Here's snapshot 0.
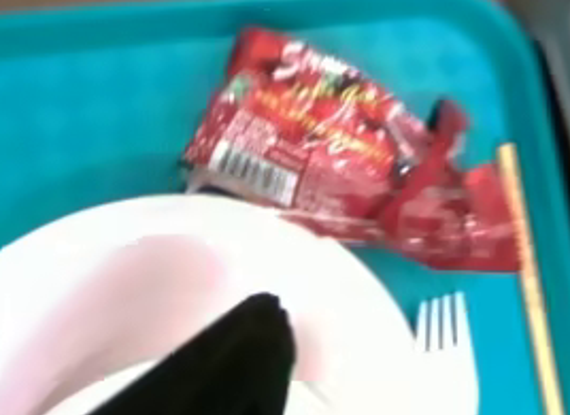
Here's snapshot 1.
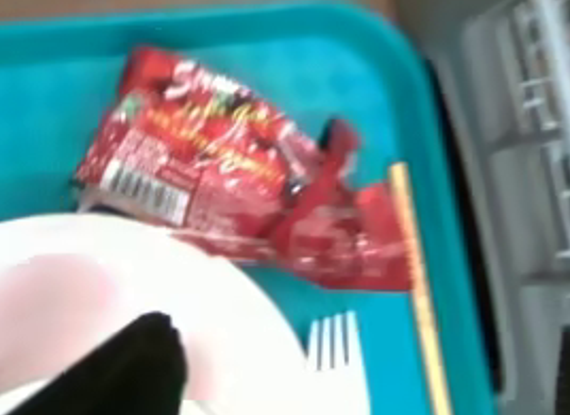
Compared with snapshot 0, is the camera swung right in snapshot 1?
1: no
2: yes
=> 2: yes
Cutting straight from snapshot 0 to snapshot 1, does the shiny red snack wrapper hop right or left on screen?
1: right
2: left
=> 2: left
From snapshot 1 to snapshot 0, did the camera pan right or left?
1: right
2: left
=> 2: left
